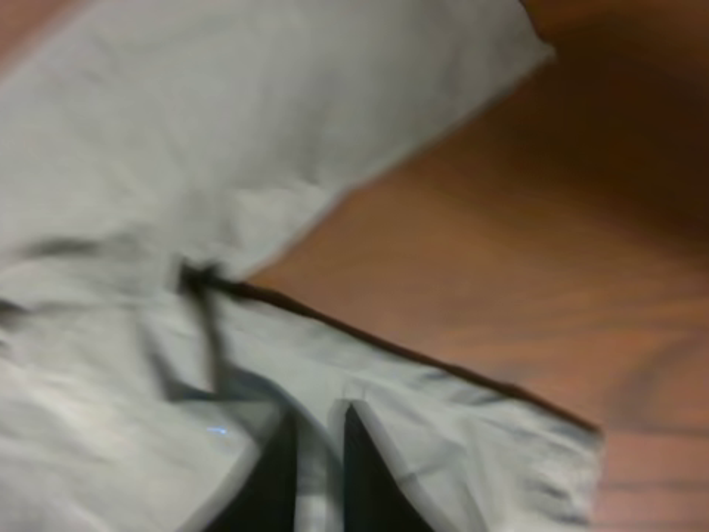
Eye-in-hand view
dist the spot at pixel (483, 49) to the spot at pixel (306, 114)?
A: 7 centimetres
B: 18 centimetres
C: 11 centimetres
Answer: C
the camera and the shorts at (148, 148) more than 10 centimetres apart?
A: Yes
B: No
Answer: A
Tell me the distance from the viewpoint to the spot at pixel (306, 114).
A: 31 centimetres
B: 87 centimetres
C: 146 centimetres
D: 52 centimetres
Answer: A
More than 50 centimetres between the camera and the spot at pixel (470, 84)?
A: No
B: Yes
Answer: A
Is the spot at pixel (675, 472) nearer than 40 centimetres to the camera or not?
A: Yes
B: No
Answer: A
Looking at this photo, is the spot at pixel (545, 424) or the spot at pixel (396, 93) farther from where the picture was taken?
A: the spot at pixel (396, 93)
B: the spot at pixel (545, 424)
Answer: A
